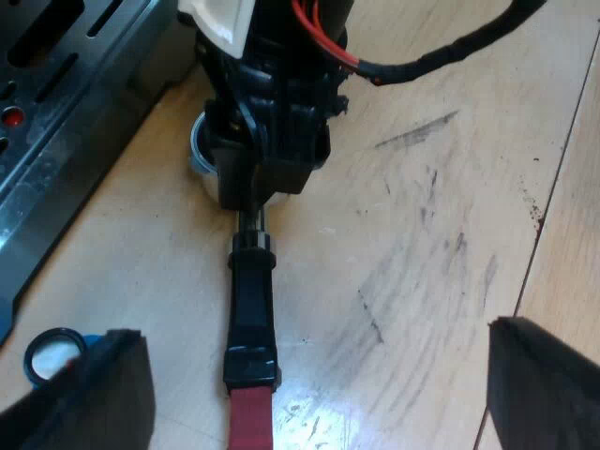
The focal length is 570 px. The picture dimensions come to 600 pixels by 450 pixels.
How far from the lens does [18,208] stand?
0.872ft

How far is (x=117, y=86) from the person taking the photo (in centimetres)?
30.2

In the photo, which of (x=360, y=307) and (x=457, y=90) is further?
(x=457, y=90)

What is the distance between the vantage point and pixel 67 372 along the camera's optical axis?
96 mm

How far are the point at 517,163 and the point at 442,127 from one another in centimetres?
5.5

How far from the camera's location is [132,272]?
12.38 inches

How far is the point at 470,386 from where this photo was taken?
31.1 centimetres

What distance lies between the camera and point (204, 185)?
333mm

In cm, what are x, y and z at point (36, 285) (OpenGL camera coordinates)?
(-14.4, -2.5, -30.4)

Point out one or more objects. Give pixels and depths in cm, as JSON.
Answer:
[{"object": "espresso machine", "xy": [56, 104], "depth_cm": 28.7}, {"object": "holder", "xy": [251, 301], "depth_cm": 29.1}, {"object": "wooden table", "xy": [422, 187], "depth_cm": 36.1}]

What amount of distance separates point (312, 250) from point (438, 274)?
0.249 feet

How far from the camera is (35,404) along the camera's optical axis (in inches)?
3.38

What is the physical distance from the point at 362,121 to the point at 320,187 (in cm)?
6.0

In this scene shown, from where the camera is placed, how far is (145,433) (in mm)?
115

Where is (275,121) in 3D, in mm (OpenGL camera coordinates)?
(-13, 47, -225)

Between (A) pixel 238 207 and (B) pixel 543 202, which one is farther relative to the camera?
(B) pixel 543 202

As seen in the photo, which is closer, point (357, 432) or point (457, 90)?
point (357, 432)

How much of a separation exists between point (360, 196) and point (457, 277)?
0.076 metres
